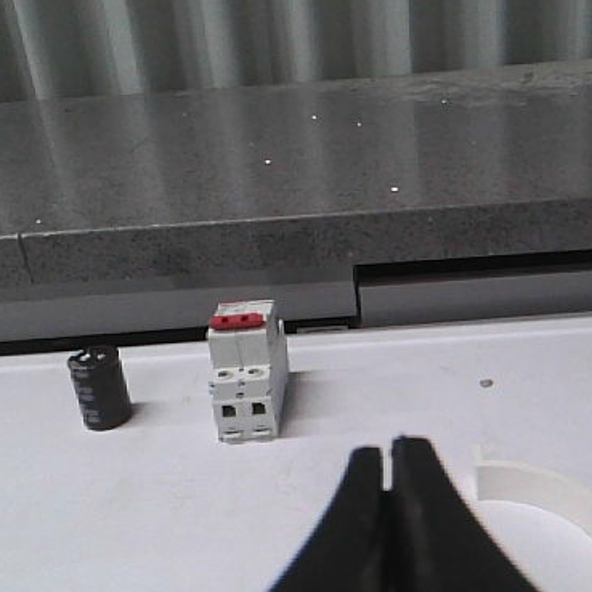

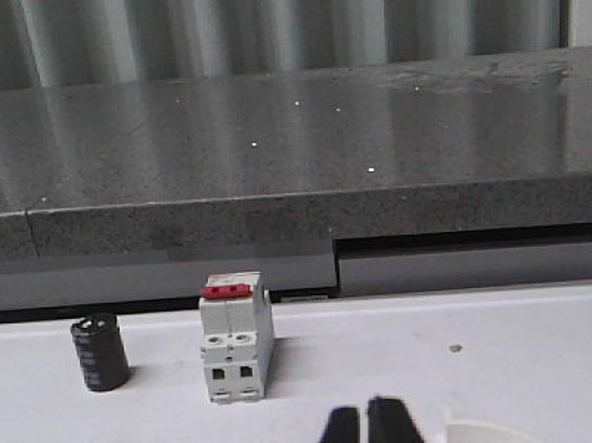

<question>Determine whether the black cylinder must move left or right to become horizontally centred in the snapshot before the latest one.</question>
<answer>right</answer>
